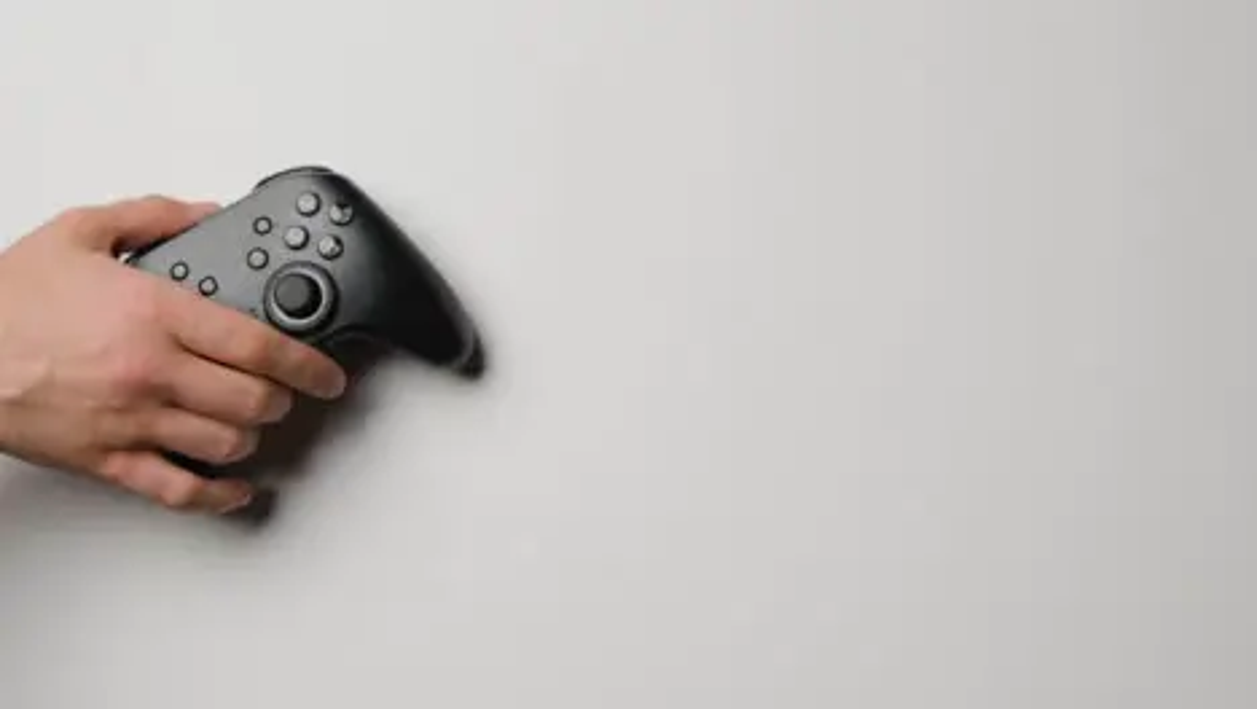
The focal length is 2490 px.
> From the video game controller at (320,269), how far is the surface at (1,122), in millimeters?
About 177 millimeters apart.
> Not the pixel distance, the real one: how far is the surface at (224,92) from the surface at (1000,146), in millimeters?
Looks like 297 millimeters.
> Work out how far the video game controller at (320,269) is from the camera's viewpoint. (in millimeters)
Around 880 millimeters.
> Camera-to-surface at (1000,146) range, in millimeters?
It's roughly 901 millimeters from the lens.
